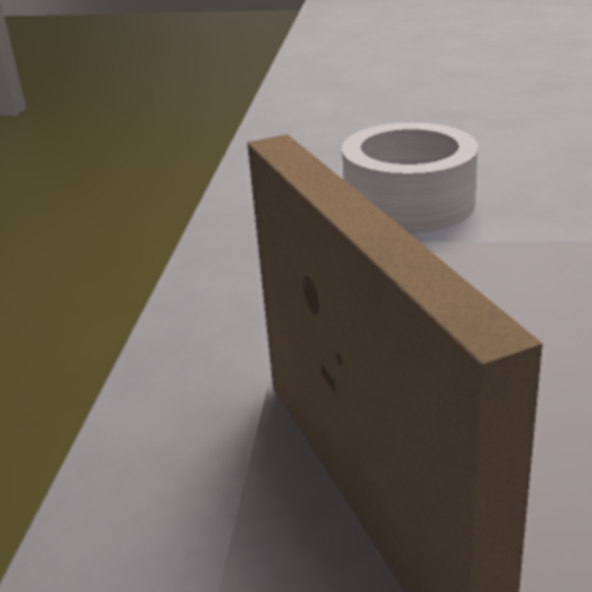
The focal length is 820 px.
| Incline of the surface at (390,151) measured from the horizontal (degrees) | 90° |
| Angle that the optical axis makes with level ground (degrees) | 31° |
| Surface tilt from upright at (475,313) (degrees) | 90° |
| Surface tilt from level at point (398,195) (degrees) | 90° |
